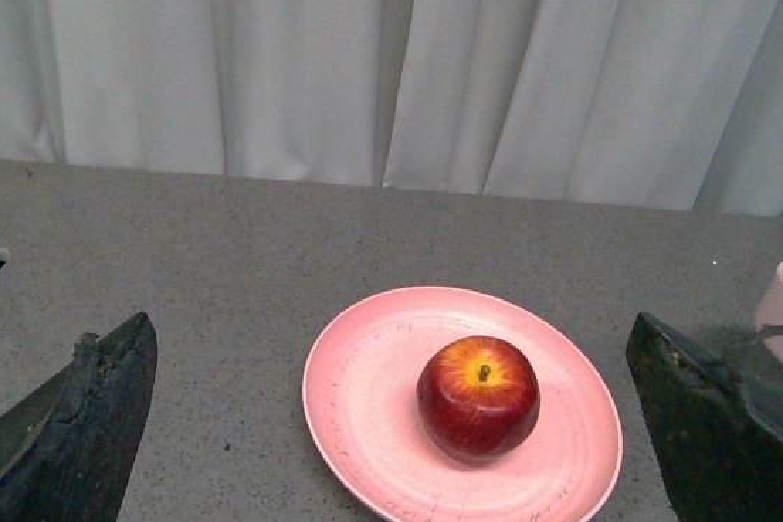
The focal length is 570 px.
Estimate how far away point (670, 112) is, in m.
0.64
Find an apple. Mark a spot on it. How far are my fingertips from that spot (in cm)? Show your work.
Where the fingertips would meet: pixel (391, 330), depth ≈ 10.2 cm
Apple: pixel (478, 389), depth ≈ 35.8 cm
Ahead = object depth − fingertip depth = 35.8 − 10.2 = 25.6 cm
Right of the fingertips ≈ 8.1 cm
Down from the fingertips ≈ 8.4 cm
Total distance = √(ahead² + right² + down²) = √(25.6² + 8.1² + 8.4²) = 28.1 cm
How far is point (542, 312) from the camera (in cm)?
53.4
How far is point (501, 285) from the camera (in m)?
0.56
